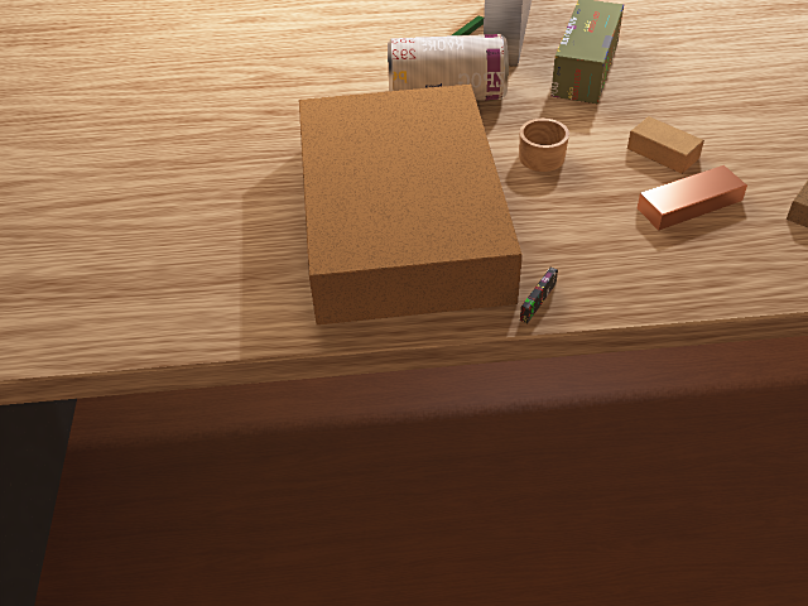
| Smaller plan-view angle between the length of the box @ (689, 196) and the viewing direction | 67 deg |
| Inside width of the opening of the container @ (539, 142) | 4.0cm |
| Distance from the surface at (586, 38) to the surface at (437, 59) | 16.5cm |
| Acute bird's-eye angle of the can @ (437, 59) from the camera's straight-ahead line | 90 deg |
